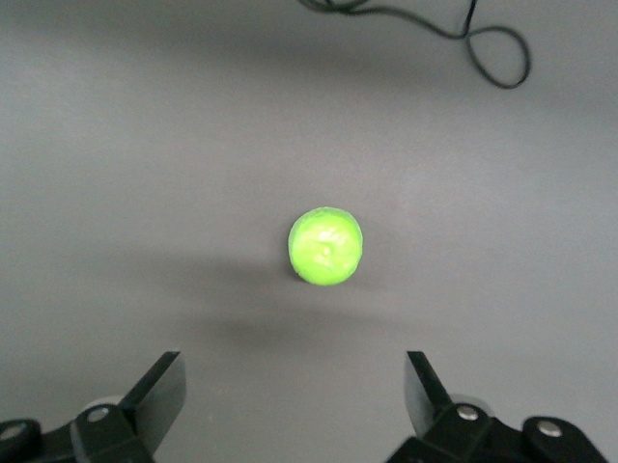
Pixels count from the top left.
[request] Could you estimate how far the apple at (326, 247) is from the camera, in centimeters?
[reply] 32.4cm
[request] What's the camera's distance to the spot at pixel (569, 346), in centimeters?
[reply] 40.1cm
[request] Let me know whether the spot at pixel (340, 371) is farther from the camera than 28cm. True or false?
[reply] True
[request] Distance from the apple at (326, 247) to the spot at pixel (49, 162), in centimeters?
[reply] 31.2cm
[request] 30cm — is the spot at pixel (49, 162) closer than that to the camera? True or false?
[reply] False
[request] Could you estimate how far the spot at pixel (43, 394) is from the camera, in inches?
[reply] 16.6in
